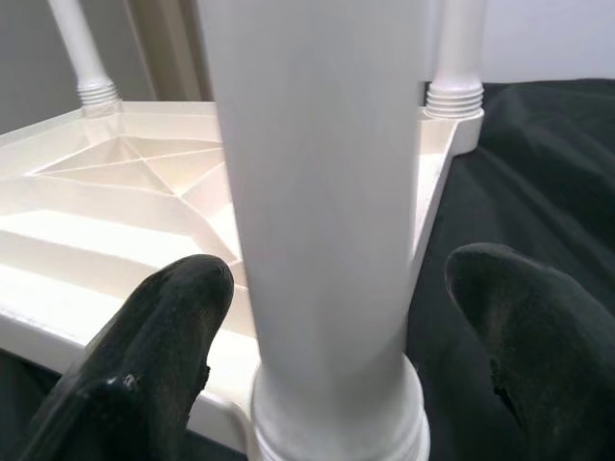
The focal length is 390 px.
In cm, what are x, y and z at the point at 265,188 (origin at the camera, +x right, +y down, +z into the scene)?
(-0.7, -0.6, 6.1)

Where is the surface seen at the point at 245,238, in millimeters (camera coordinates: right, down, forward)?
(-11, 1, 69)

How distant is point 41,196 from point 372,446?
0.998 feet

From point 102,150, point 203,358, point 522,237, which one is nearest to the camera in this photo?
point 203,358

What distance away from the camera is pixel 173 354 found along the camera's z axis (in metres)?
0.067

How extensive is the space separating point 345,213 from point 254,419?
65 millimetres

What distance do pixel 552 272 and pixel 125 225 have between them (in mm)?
250

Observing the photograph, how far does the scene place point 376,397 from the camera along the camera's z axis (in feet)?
0.265

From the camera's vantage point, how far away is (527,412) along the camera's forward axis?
7.0cm

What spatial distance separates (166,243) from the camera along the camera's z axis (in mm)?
232

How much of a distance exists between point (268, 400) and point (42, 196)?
28.1cm

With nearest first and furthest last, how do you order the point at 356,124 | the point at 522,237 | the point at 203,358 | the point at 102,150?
the point at 356,124
the point at 203,358
the point at 522,237
the point at 102,150

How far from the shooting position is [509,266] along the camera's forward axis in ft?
0.257

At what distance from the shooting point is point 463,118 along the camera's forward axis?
0.300 metres

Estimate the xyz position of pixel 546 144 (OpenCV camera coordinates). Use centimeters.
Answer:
(18.5, -6.6, 30.0)

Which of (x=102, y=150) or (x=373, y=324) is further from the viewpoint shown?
(x=102, y=150)

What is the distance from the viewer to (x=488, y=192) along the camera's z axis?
266mm

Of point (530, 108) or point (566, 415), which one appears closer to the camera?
point (566, 415)

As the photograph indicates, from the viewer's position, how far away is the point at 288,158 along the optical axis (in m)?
0.057

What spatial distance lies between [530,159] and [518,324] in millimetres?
260

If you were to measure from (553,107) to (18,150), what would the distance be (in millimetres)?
482

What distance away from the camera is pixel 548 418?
0.211ft

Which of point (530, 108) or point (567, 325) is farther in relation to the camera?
point (530, 108)
